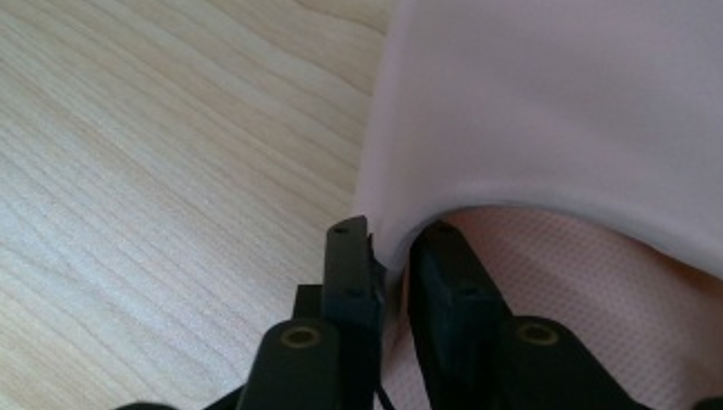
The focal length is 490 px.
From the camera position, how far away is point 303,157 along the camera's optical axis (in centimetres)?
14.7

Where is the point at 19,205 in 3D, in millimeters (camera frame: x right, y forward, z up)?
(-103, 142, 0)

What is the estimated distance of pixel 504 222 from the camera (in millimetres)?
134

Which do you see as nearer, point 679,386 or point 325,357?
point 325,357

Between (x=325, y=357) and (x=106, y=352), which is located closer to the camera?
(x=325, y=357)

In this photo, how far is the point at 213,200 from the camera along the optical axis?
144 millimetres

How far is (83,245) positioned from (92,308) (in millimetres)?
19

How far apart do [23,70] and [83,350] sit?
0.088m

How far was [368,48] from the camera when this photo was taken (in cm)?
15.2

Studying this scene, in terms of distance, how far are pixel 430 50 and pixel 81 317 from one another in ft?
0.405

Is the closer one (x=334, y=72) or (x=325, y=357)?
(x=325, y=357)

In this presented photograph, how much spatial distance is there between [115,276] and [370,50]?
10.3cm

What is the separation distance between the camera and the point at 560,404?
2.22 inches

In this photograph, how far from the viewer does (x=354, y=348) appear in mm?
75

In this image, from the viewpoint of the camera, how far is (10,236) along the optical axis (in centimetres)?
14.1

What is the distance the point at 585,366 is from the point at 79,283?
13.6cm

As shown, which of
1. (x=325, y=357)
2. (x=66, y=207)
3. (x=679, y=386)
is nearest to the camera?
(x=325, y=357)

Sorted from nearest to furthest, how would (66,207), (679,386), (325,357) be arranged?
(325,357), (679,386), (66,207)

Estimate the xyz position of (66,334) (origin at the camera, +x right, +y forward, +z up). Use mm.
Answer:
(-86, 138, -38)

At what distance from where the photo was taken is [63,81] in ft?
0.485

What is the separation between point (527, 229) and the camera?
0.133 metres

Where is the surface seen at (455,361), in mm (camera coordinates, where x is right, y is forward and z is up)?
(15, 75, -24)

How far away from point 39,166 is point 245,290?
0.240 feet
